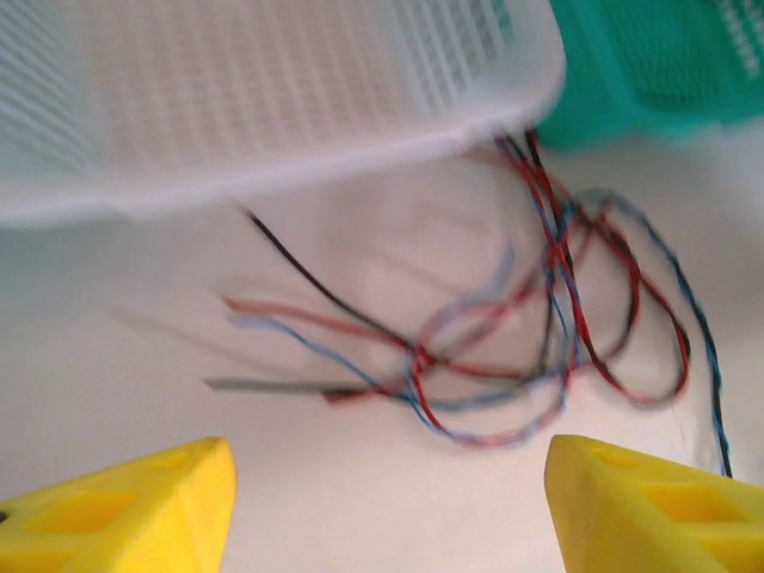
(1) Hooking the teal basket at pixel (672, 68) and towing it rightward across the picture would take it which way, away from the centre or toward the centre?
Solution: away from the centre
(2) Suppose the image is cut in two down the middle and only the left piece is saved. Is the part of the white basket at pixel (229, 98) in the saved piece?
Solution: yes
